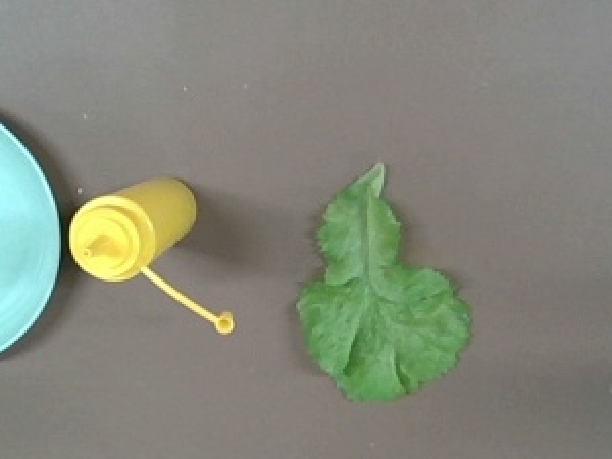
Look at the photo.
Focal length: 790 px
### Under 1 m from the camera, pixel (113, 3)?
Yes.

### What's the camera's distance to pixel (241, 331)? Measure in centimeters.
Roughly 58.1 cm.

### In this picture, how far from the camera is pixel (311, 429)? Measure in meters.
Roughly 0.591 m.

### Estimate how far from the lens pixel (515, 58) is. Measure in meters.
Roughly 0.540 m.

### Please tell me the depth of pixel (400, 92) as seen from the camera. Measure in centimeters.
Roughly 54.7 cm.

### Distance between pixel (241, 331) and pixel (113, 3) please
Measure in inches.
Roughly 9.8 in.

